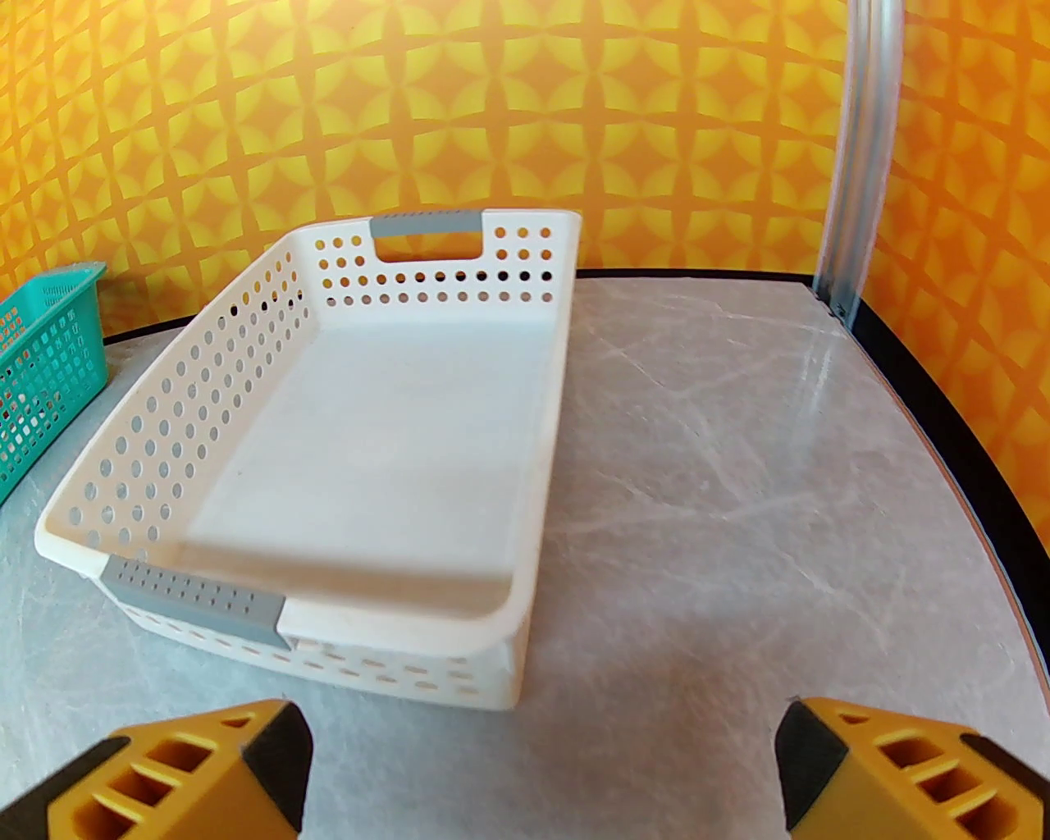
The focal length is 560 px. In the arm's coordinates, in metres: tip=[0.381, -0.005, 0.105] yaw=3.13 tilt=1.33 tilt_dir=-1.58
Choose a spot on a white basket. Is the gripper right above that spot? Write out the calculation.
White basket: at (315, 491)
Where the gripper would land: (544, 818)
Gap right in the picture ≈ -0.116 m
Gap up in the picture ≈ 0.155 m
Picture right, in the arm's axes = (cos(yaw), sin(yaw)) = (cos(3.13), sin(3.13)) = (-1.000, 0.012)
Picture up, in the arm's axes = (-sin(yaw), cos(yaw)) = (-0.012, -1.000)
Move = gap right × picture right + gap up × picture up = -0.116 × (-1.000, 0.012) + 0.155 × (-0.012, -1.000) = (0.114, -0.156) m
New position = tip + move = (0.381, -0.005) + (0.114, -0.156) = (0.495, -0.161) m
Length of the move = √(0.114² + (-0.156)²) = 0.193 m
Lined up (within 0.02 m)? 0.193 ≥ 0.02, so no
